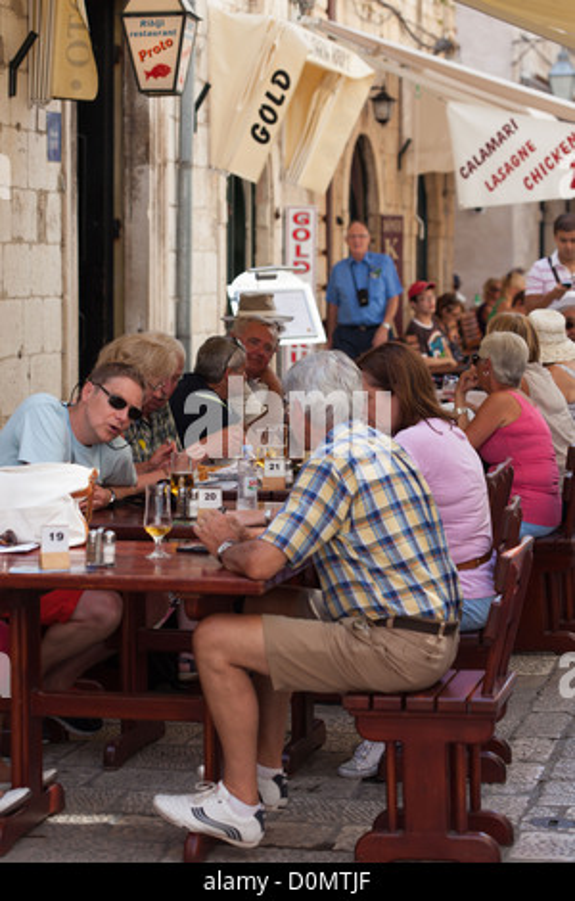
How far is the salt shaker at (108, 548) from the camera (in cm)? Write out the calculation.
Edge pixels: (109, 530), (108, 566)
Physical size: about 11.0 cm
Size in pixels = sqrt((109 - 108)^2 + (566 - 530)^2) = 36 px
Focal length: about 2800 px
Distance = focal length * physical size / size in pixels = 2800 * 11.0 / 36 = 855.6 cm
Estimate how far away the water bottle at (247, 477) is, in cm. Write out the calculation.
Edge pixels: (248, 444), (246, 510)
Physical size: about 24.3 cm
Size in pixels = sqrt((248 - 246)^2 + (510 - 444)^2) = 66 px
Distance = focal length * physical size / size in pixels = 2800 * 24.3 / 66 = 1030.9 cm
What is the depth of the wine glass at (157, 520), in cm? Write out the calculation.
Edge pixels: (157, 483), (157, 560)
Physical size: about 24.6 cm
Size in pixels = 560 - 483 = 77 px
Distance = focal length * physical size / size in pixels = 2800 * 24.6 / 77 = 894.5 cm
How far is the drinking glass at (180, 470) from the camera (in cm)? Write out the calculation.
Edge pixels: (176, 451), (176, 495)
Physical size: about 16.8 cm
Size in pixels = 495 - 451 = 44 px
Distance = focal length * physical size / size in pixels = 2800 * 16.8 / 44 = 1069.1 cm
